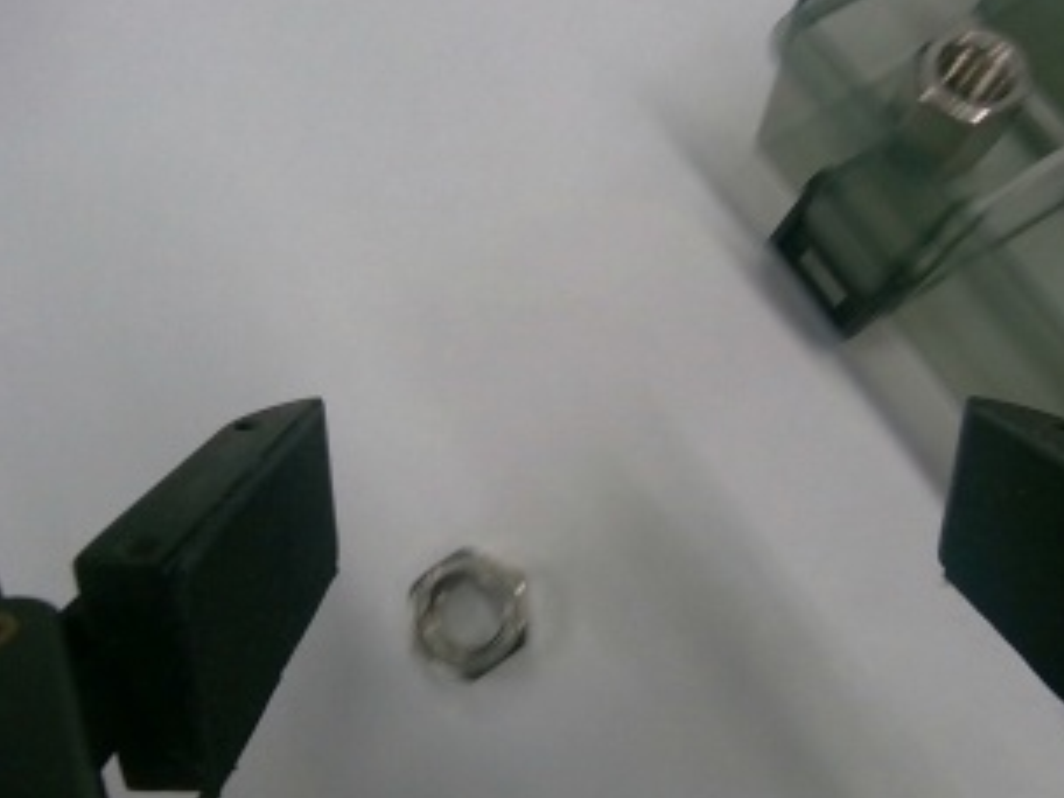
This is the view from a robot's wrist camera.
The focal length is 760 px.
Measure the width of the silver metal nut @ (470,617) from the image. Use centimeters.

2.0cm

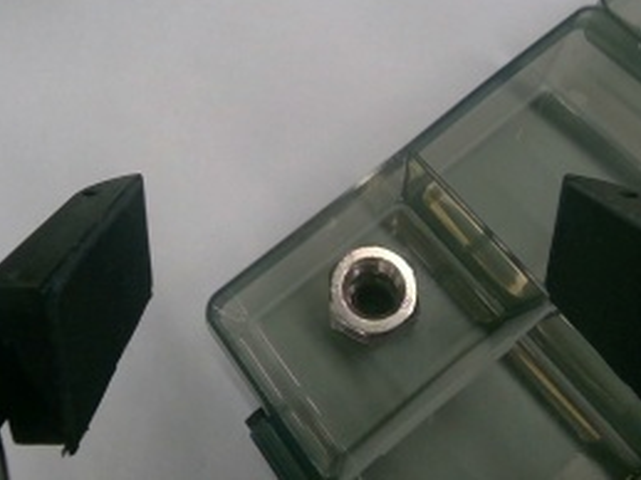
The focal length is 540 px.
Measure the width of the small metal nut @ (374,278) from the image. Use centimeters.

2.3cm

